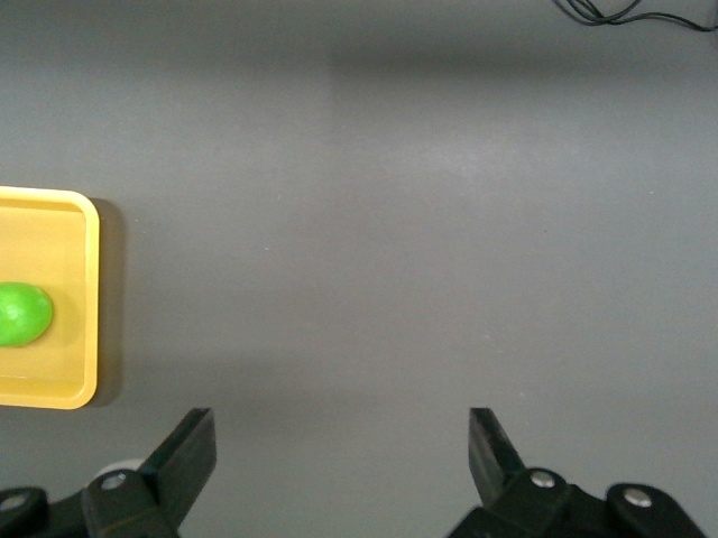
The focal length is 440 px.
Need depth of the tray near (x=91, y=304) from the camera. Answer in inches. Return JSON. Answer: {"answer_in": 20.4}
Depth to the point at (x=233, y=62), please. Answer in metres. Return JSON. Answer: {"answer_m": 0.518}
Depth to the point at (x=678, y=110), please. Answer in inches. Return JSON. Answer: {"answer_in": 20.3}
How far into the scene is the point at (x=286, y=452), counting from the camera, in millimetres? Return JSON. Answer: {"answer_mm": 562}
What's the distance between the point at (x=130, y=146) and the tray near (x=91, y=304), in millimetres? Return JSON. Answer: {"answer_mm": 198}
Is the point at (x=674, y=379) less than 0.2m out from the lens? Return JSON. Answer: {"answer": false}
